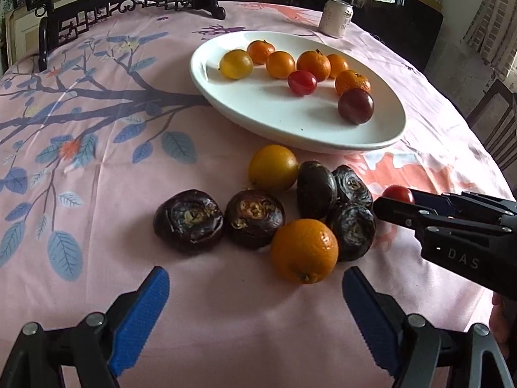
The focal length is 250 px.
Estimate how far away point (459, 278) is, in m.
0.171
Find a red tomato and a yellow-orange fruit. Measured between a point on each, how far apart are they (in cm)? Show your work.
Red tomato: at (399, 194), depth: about 18.4 cm
Yellow-orange fruit: at (273, 167), depth: about 17.5 cm
Gap in the image plane: about 10.7 cm
Depth gap = 18.4 - 17.5 = 0.9 cm
Distance = sqrt(gap in the image plane^2 + depth gap^2) = sqrt(10.7^2 + 0.9^2) = 10.7 cm
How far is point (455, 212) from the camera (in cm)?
15.8
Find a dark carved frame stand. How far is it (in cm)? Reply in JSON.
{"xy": [123, 9], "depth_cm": 35.5}
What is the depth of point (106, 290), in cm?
13.3
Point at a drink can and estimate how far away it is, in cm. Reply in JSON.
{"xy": [335, 17], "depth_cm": 42.2}
